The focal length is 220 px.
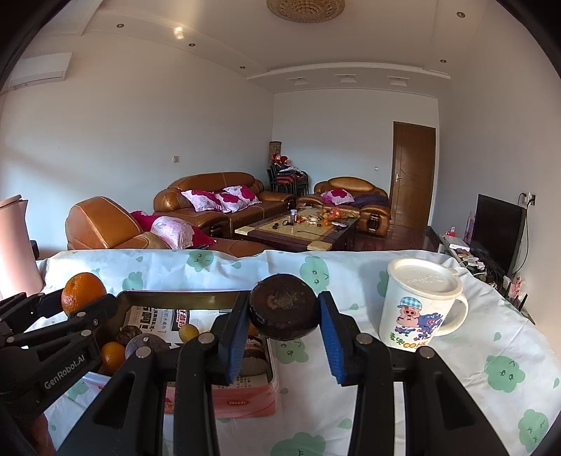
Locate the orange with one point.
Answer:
(83, 292)

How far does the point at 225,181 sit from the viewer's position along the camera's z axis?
3.114m

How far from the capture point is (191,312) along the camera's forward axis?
266mm

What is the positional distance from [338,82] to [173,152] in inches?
129.57

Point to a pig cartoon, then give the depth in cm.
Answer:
(408, 315), 19.3 cm

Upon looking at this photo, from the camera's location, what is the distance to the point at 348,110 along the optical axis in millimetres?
3654

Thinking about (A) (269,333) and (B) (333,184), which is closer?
(A) (269,333)

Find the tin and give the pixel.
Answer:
[242, 400]

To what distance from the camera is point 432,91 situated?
2548 mm

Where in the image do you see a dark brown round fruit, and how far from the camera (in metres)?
(284, 307), 0.105 metres

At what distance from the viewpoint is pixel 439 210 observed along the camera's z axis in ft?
10.428

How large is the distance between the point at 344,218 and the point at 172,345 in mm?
2202

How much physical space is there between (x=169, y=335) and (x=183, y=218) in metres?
1.983

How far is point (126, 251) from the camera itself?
0.313 m

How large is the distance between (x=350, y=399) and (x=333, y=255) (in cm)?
22.4

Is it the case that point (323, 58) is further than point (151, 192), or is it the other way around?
point (323, 58)

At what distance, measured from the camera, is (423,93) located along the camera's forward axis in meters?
2.800

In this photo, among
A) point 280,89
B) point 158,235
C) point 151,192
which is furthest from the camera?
point 280,89

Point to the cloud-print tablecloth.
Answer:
[476,356]

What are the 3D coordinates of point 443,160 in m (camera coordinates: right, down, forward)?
(2.957, -1.485, 2.945)

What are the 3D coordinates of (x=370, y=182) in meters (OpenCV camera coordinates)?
(1.611, -1.085, 3.668)

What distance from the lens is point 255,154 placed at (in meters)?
4.052
